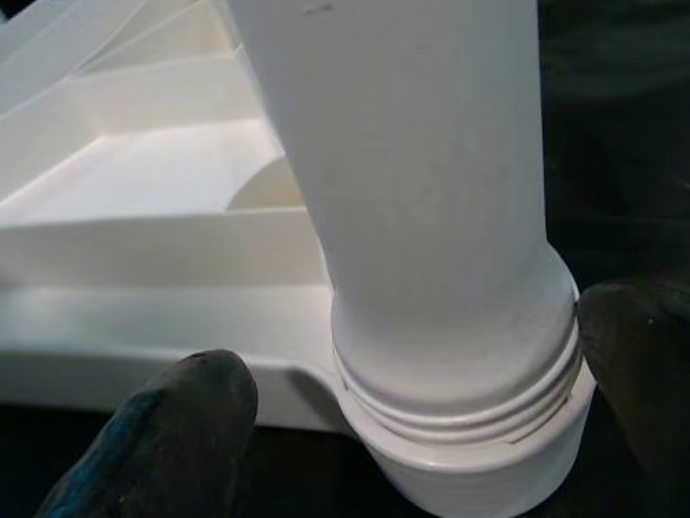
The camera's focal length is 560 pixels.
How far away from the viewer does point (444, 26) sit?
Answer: 0.063 m
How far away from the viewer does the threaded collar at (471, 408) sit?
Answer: 0.094 m
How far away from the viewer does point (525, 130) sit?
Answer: 0.078 m
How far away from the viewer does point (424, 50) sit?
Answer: 0.063 m
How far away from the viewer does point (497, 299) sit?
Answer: 0.094 m
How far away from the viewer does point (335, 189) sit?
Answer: 0.079 m
